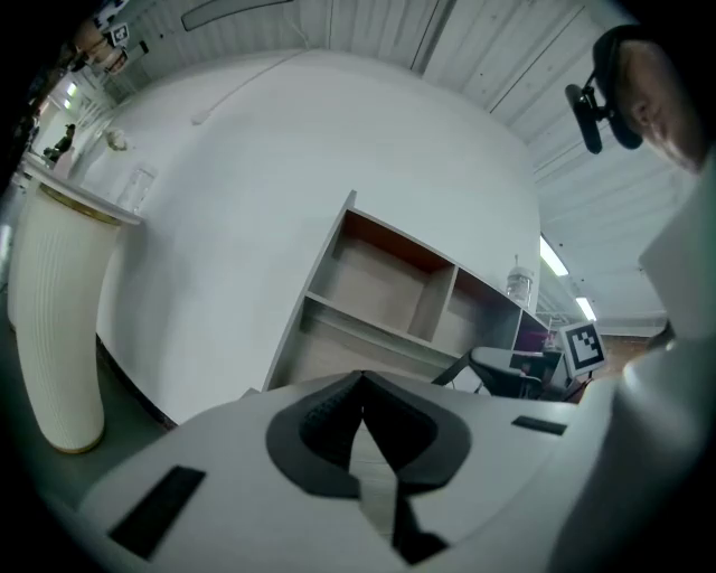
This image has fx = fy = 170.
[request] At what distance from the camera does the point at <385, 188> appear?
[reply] 53 cm
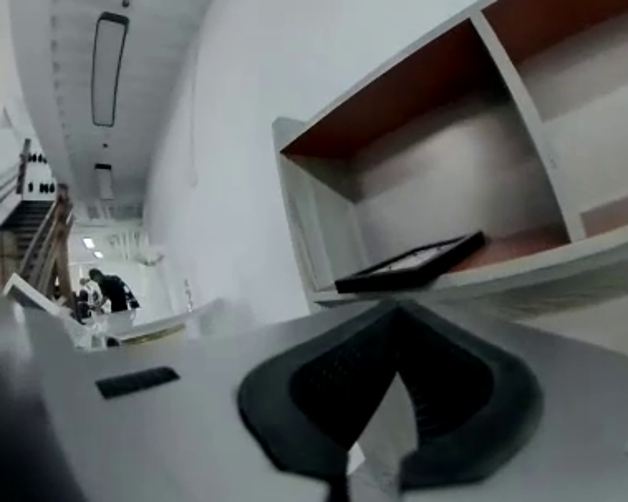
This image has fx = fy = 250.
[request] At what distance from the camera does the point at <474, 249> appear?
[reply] 24 cm
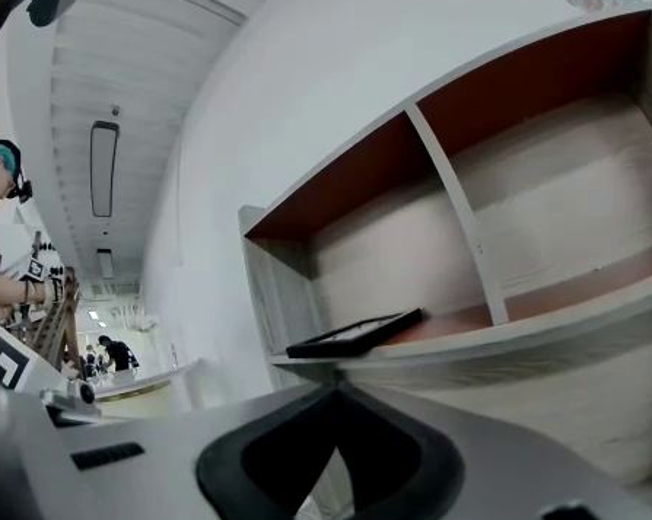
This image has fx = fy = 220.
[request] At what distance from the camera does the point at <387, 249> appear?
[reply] 33 cm
